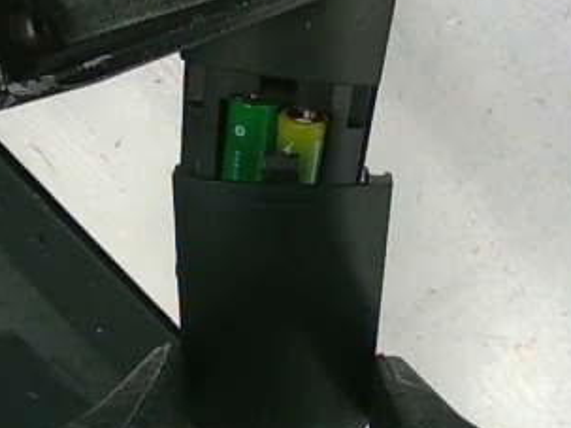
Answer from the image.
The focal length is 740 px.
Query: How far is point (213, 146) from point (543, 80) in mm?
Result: 193
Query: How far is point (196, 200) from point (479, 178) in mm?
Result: 204
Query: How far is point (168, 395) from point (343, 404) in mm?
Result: 43
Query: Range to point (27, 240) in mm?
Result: 348
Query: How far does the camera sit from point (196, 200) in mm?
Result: 133
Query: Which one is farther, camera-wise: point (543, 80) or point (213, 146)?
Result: point (543, 80)
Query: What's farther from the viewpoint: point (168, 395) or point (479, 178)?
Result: point (479, 178)
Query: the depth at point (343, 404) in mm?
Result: 142
